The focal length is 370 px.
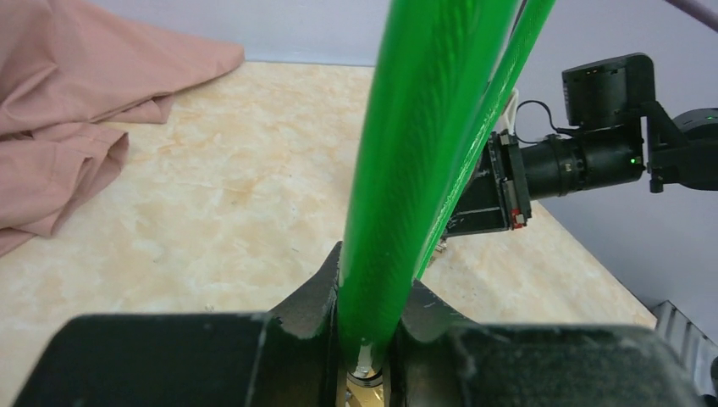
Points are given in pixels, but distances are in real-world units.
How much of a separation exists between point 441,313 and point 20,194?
0.339m

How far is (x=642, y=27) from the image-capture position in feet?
1.968

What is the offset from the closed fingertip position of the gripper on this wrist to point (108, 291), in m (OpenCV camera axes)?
(-0.199, 0.049, 0.131)

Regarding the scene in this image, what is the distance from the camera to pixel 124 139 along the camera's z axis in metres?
0.345

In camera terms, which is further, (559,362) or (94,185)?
(94,185)

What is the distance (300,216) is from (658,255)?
0.661m

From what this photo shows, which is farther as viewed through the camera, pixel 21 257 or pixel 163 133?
pixel 163 133

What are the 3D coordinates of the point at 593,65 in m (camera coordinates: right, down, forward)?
(0.205, -0.124, 0.325)

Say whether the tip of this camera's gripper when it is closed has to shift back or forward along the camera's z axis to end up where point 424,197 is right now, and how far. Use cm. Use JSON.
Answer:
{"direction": "back", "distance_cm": 9.2}

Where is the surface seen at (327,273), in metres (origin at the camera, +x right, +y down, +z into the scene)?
(-0.011, 0.020, 0.107)

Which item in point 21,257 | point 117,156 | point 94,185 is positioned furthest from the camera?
point 117,156

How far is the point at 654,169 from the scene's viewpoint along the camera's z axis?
313 millimetres

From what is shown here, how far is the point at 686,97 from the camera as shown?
58.4cm

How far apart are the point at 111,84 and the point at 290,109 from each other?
0.231 meters

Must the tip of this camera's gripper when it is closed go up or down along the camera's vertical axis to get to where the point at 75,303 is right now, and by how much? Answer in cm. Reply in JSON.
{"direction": "down", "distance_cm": 5.4}

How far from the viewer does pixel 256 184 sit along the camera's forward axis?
420mm

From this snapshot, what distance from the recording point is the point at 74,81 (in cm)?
34.9

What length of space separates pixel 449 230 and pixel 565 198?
0.473 meters

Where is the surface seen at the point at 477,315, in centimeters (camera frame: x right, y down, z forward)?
(13.4, 13.4, 43.7)

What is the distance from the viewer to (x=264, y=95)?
54.5 centimetres

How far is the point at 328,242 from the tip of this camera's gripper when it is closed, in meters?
0.266

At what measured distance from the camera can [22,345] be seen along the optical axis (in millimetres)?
238

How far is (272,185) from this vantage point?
1.410 feet

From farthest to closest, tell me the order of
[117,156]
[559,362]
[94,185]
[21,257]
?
1. [117,156]
2. [94,185]
3. [21,257]
4. [559,362]

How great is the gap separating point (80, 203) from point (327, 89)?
42.3 centimetres

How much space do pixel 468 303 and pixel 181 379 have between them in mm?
450
